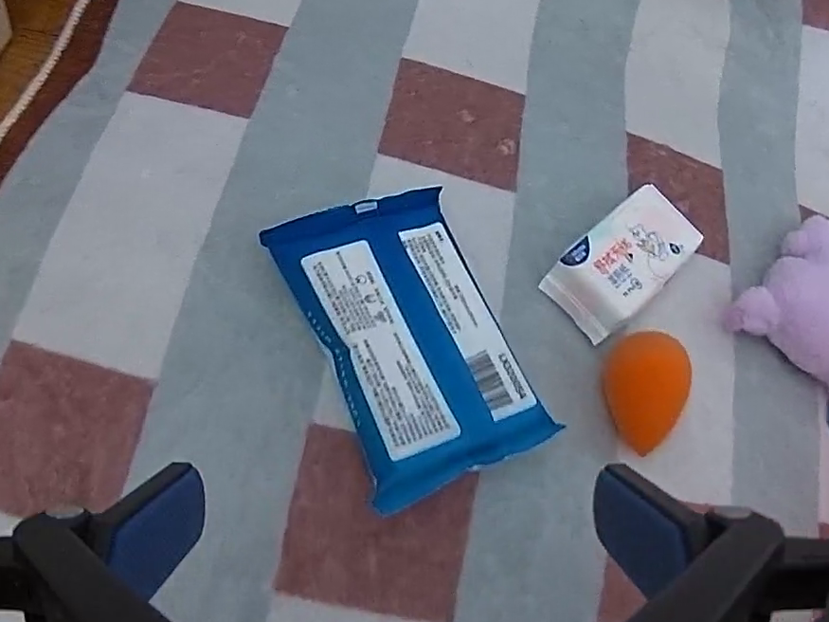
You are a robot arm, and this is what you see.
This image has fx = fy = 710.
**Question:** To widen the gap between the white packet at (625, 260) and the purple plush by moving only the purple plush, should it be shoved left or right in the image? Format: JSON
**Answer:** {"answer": "right"}

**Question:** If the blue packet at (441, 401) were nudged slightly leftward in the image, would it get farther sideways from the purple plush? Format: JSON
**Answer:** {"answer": "yes"}

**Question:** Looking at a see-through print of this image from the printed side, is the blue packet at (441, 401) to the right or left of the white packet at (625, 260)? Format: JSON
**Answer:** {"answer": "left"}

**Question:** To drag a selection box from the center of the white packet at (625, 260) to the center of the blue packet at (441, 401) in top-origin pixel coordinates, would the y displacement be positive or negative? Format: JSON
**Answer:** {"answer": "positive"}

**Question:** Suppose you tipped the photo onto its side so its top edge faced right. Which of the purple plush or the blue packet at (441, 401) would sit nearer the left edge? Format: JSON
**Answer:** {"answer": "the blue packet"}

